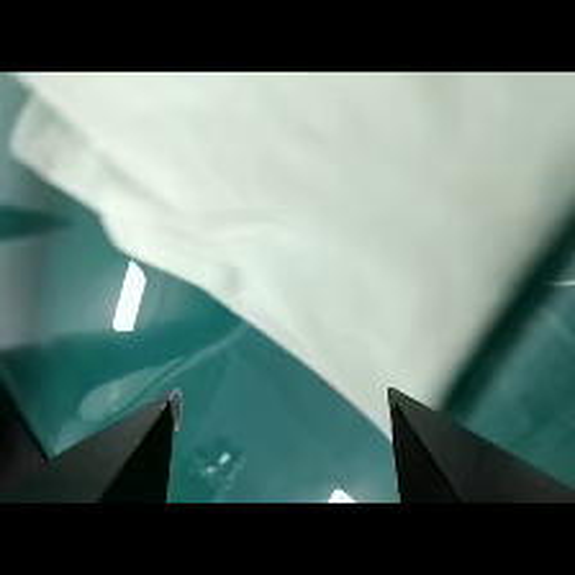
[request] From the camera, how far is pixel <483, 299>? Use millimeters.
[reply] 211mm or so.
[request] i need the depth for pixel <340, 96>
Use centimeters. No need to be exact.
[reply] 24cm.
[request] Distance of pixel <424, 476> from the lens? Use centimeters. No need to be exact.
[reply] Estimated at 15cm.
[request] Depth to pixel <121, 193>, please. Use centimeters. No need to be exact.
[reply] Approximately 36cm.
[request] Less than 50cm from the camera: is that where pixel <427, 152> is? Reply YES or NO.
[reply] YES
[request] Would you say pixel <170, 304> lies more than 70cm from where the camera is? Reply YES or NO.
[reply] NO
